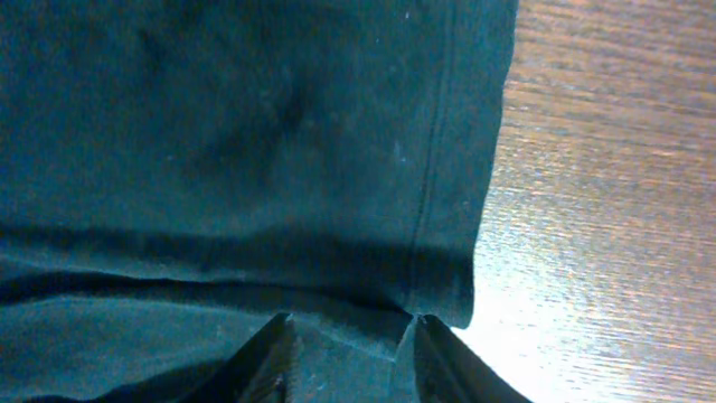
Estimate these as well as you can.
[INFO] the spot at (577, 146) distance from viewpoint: 130 millimeters.
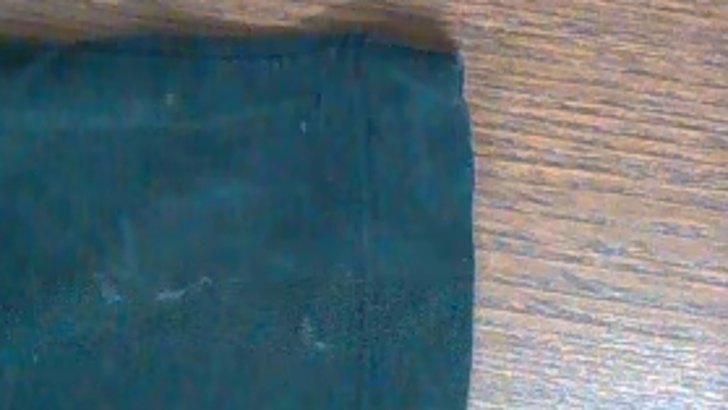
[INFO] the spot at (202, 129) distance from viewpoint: 186 millimeters.
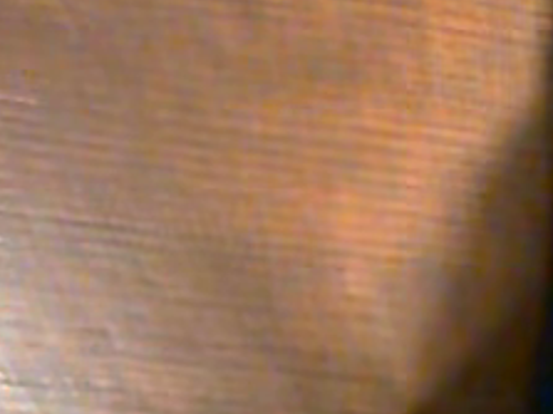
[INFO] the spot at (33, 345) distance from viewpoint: 100 millimeters.
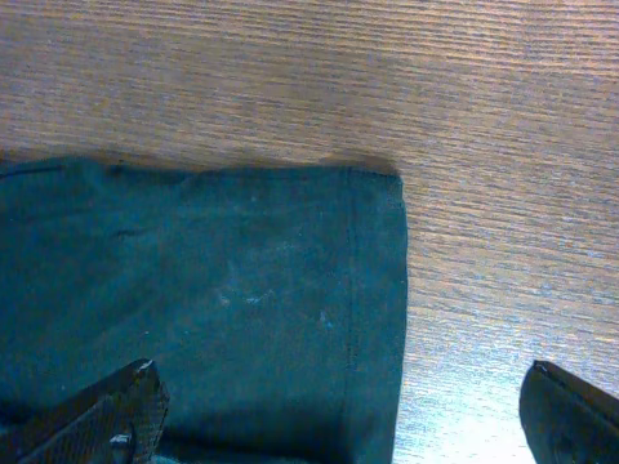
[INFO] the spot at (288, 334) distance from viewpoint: 183 millimeters.
